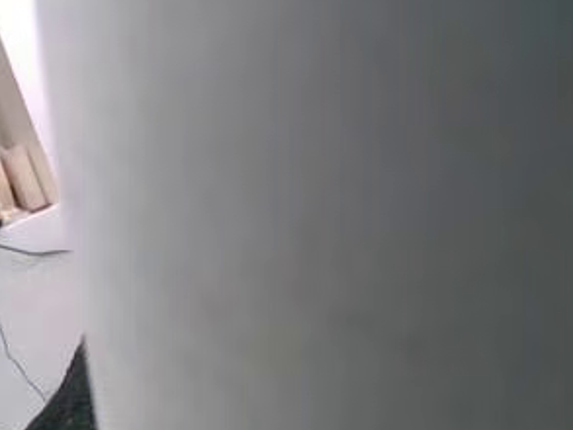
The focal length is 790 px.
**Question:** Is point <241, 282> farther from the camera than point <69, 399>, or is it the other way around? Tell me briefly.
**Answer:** Point <69, 399>, I'd say.

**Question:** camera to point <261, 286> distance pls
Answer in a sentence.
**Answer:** It's about 5.1 centimetres away.

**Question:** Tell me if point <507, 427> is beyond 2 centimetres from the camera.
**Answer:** Yep.

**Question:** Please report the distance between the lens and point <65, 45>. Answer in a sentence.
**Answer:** It's about 5.5 centimetres away.

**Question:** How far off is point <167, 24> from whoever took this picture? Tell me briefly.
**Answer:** 4.8 centimetres or so.

